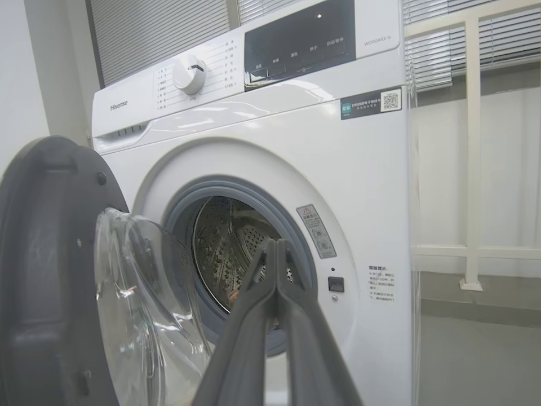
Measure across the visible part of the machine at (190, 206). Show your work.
True size ~ 34.5 cm
Endpoints: (61, 209), (408, 201)
Apparent size = sqrt((408 - 61)**2 + (209 - 201)**2) = 347 px
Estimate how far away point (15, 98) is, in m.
1.207
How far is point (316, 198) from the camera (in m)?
0.381
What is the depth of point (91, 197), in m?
0.283
